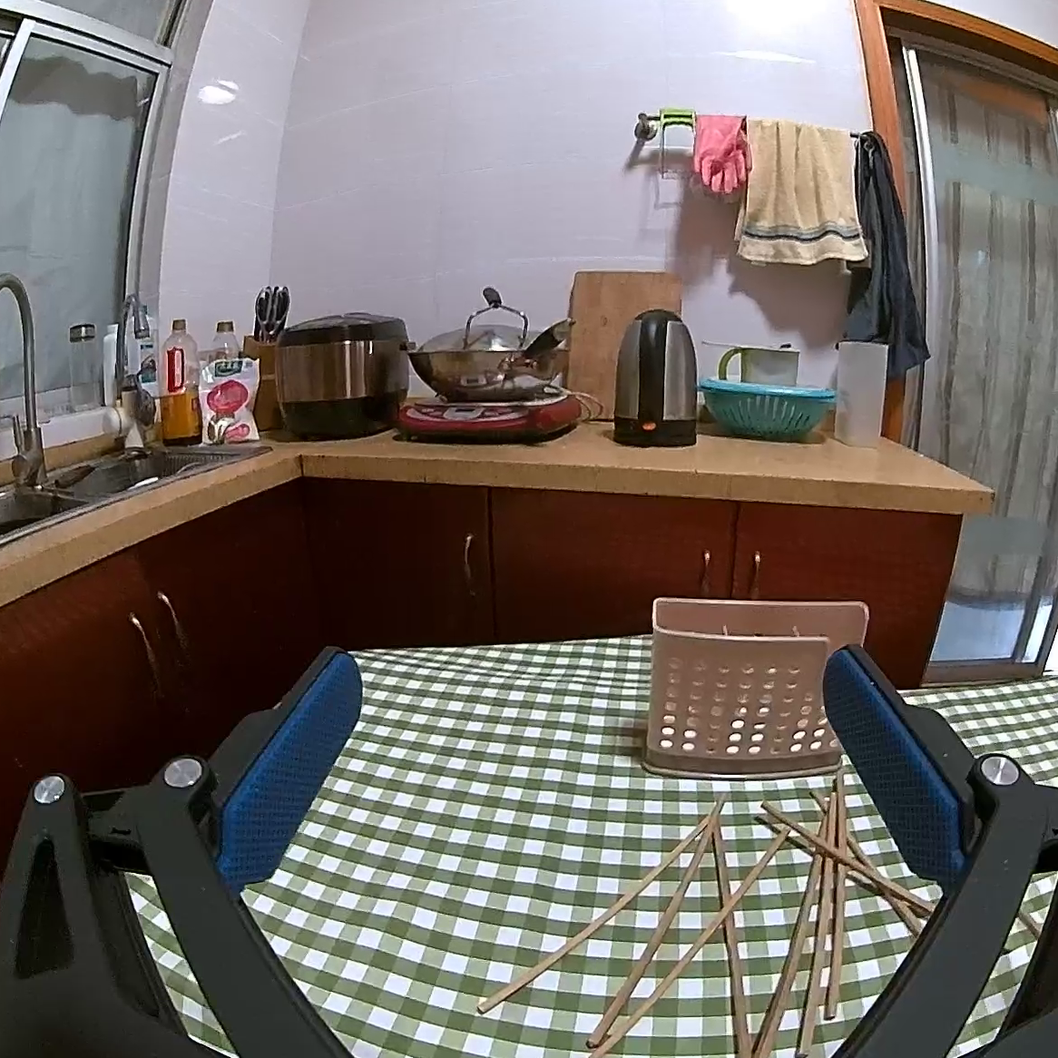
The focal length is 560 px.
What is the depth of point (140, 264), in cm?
97.7
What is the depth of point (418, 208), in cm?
128.0
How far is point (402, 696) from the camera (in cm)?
53.8
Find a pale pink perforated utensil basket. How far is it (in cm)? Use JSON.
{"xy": [738, 707], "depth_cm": 41.2}
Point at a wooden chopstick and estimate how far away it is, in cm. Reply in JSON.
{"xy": [783, 834], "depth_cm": 34.7}
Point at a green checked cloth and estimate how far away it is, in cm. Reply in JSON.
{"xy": [485, 809], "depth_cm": 39.2}
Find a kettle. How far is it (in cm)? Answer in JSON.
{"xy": [657, 351], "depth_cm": 88.3}
